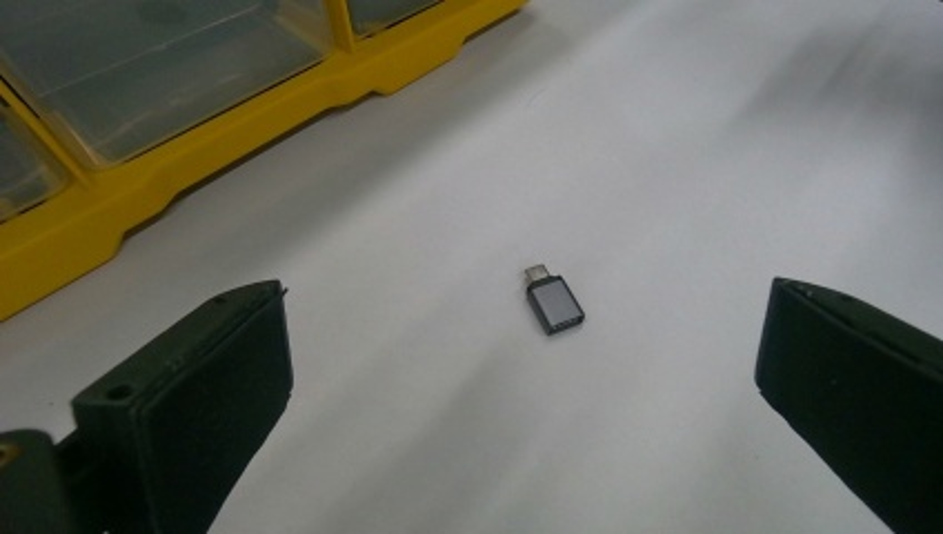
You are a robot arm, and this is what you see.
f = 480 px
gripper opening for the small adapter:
0.5 in
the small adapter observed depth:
6.7 in
